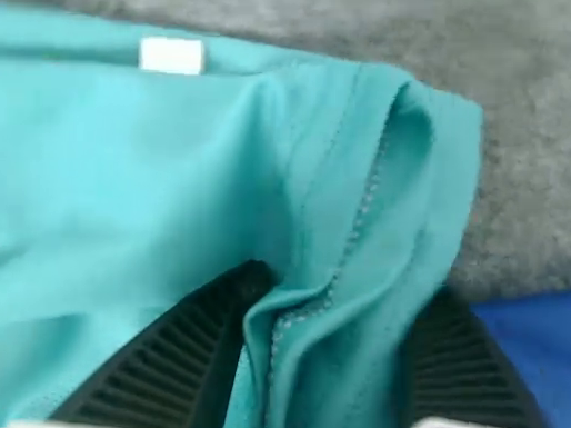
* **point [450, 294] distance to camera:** 114 millimeters
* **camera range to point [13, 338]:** 131 millimeters
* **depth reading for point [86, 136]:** 123 millimeters
